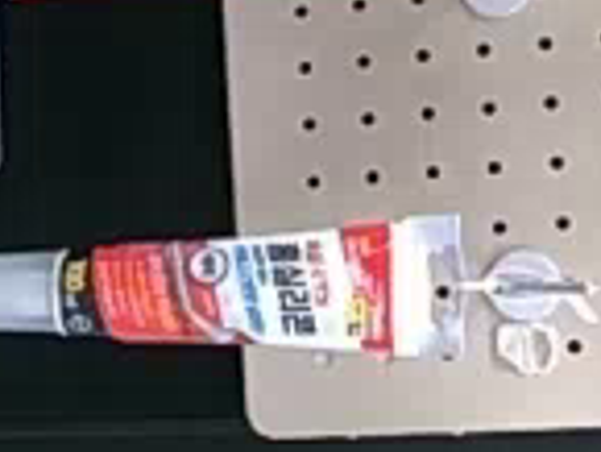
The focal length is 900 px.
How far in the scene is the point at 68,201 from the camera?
503 millimetres

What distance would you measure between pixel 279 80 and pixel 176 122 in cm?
7.4

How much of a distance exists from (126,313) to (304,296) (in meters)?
0.07

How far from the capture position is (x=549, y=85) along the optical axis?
0.45 metres

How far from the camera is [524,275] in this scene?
0.44m

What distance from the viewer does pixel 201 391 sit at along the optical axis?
1.618 ft

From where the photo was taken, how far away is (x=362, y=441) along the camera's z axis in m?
0.48

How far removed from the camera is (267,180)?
1.488ft

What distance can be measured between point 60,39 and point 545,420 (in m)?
0.33

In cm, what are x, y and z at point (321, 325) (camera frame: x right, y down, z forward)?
(0.7, 3.8, 34.6)

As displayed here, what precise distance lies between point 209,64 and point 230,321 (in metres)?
0.20

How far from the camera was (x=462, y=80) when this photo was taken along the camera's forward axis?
450mm

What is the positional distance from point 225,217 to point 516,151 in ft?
0.51

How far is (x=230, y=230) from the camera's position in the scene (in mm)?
491

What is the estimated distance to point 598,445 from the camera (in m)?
0.47

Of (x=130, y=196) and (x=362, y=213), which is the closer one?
(x=362, y=213)

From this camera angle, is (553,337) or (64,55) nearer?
(553,337)

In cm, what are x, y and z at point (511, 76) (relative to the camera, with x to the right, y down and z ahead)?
(10.1, -7.3, 44.8)

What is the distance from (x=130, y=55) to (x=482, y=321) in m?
0.24

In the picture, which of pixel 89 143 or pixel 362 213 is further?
pixel 89 143

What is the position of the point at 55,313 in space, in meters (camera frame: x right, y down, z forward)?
(-0.100, 0.035, 0.358)

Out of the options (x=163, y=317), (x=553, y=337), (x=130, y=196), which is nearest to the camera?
(x=163, y=317)

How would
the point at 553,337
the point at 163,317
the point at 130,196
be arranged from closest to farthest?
1. the point at 163,317
2. the point at 553,337
3. the point at 130,196
